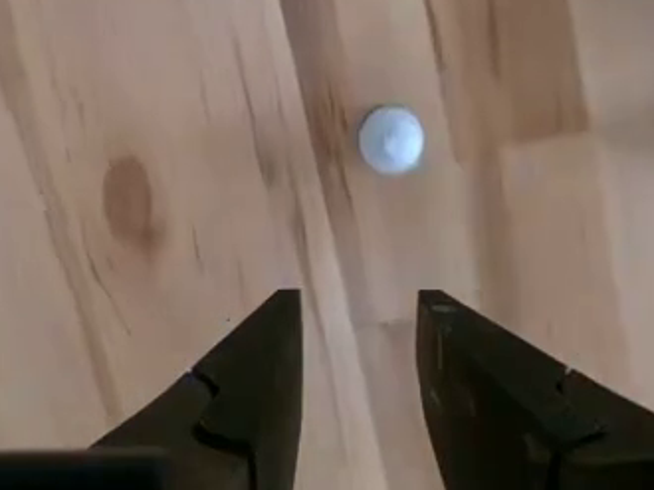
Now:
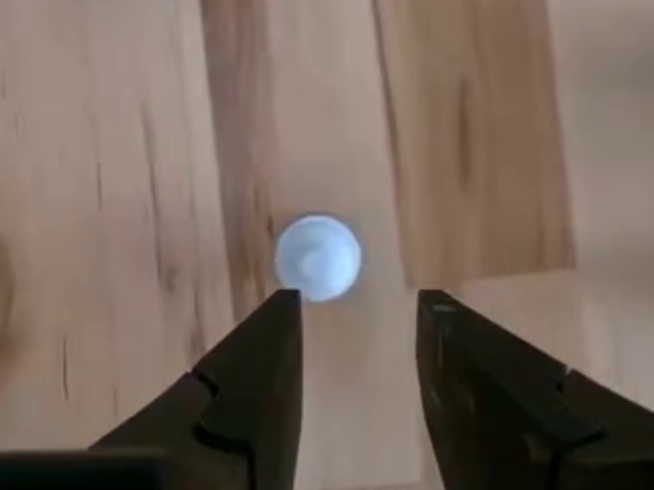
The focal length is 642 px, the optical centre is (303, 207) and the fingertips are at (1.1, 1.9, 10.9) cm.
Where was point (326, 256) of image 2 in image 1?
[398, 139]
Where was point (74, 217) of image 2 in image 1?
[188, 129]
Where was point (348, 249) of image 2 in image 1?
[413, 131]
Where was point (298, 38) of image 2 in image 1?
out of view
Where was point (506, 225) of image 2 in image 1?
[531, 100]
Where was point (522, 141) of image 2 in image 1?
[540, 33]
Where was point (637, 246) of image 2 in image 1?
[638, 107]
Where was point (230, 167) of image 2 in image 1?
[306, 73]
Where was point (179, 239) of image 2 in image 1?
[272, 137]
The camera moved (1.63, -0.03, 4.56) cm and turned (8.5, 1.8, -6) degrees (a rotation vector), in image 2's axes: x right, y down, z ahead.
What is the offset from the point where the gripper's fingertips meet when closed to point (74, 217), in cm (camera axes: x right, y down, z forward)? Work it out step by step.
Match in image 1: (188, 129)
Lens distortion: small
Corrected for the turn = (188, 129) rotated by (-8.5, -1.8, 6) degrees = (172, 212)
Parallax in x = 172 - 74 = 98 px
Pixels from centre = 172 - 303 = -131 px
Depth = (focal length · move right - pixels from centre · move ahead) / parallax = (642 · 1.63 - (-131) · 4.56) / 98 = (1046.46 - (-597.36)) / 98 = 1643.82 / 98 = 16.8 cm
Right of the camera = (x - centre x) · depth / focal length = (74 - 303) · 16.8 / 642 = -6.0 cm
Down from the camera = (y - centre y) · depth / focal length = (217 - 207) · 16.8 / 642 = 0.3 cm
Offset = (right, down, depth) - fingertips = (-6.0, 0.3, 16.8) - (1.1, 1.9, 10.9) = (-7.1, -1.6, 5.9) cm
Would closing now pinch that exact spot? no
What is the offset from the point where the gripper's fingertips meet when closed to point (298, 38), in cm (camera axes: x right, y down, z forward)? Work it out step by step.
Match in image 1: out of view, so can't triangulate
Estimated depth ≈ 16.5 cm
Right of the camera = (x - centre x) · depth / focal length = (298 - 303) · 16.5 / 642 = -0.1 cm
Down from the camera = (y - centre y) · depth / focal length = (38 - 207) · 16.5 / 642 = -4.3 cm
Offset = (right, down, depth) - fingertips = (-0.1, -4.3, 16.5) - (1.1, 1.9, 10.9) = (-1.2, -6.2, 5.6) cm
Would closing now pinch that exact spot? no
